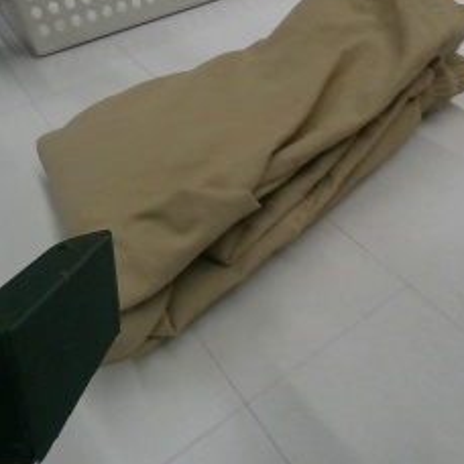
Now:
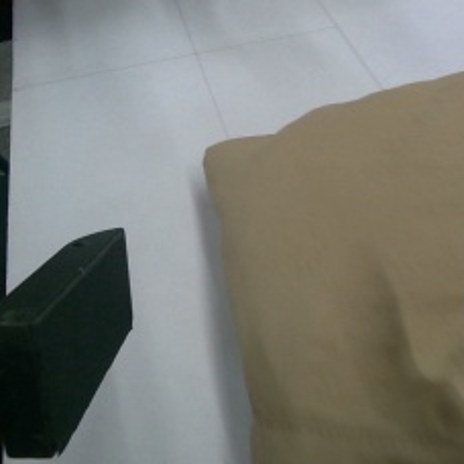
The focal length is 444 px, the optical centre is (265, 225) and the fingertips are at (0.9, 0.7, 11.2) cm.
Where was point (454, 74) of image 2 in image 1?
[204, 63]
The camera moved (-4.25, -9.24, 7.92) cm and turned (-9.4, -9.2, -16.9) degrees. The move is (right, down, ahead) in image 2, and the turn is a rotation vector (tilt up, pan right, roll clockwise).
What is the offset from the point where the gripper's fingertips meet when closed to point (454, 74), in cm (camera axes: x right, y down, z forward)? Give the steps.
Match in image 1: (204, 63)
Lens distortion: small
Without the rotation = (204, 63) rotated by (9.4, 9.2, 16.9) degrees = (338, -26)
Disparity in x = 338 - 454 = -116 px
Pixels from centre = 338 - 265 = 73 px
Depth = (focal length * move right - pixels from centre * move ahead) / disparity = (444 * (-4.25) - 73 * 7.92) / (-116) = (-1887 - 578.16) / (-116) = -2465.16 / (-116) = 21.3 cm
Right of the camera = (x - centre x) * depth / focal length = (454 - 265) * 21.3 / 444 = 9.1 cm
Down from the camera = (y - centre y) * depth / focal length = (74 - 225) * 21.3 / 444 = -7.2 cm
Offset = (right, down, depth) - fingertips = (9.1, -7.2, 21.3) - (0.9, 0.7, 11.2) = (8.2, -7.9, 10.1) cm
Would the fingertips close on that exact spot? no
